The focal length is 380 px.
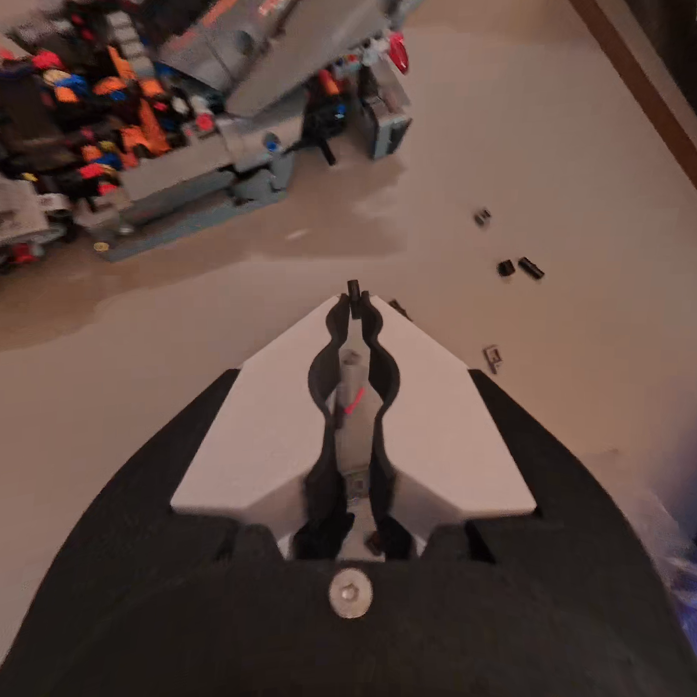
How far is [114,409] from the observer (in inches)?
7.49

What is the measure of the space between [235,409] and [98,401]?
0.146 m

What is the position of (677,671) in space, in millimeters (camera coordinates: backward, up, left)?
(-47, -39, -40)

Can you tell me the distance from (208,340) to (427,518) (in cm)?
16.1

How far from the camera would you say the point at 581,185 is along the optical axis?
237 mm

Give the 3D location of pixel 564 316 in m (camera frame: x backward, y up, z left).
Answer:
(-0.222, 0.020, -0.130)

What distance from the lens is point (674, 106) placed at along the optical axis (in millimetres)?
253

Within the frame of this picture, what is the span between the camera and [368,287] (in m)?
0.213

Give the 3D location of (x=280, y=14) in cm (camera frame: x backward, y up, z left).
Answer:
(-14.3, 13.3, 2.7)

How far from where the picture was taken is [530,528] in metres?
0.062

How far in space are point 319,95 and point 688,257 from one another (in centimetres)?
25.2

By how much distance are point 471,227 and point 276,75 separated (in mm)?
135

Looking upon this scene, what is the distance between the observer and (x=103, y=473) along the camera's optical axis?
7.31 inches

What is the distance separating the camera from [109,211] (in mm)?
169

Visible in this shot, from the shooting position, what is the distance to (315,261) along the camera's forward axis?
0.696 ft

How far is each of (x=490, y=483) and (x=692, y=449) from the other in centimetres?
23.1

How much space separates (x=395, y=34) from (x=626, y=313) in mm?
204

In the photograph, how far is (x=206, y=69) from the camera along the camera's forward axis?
6.05 inches
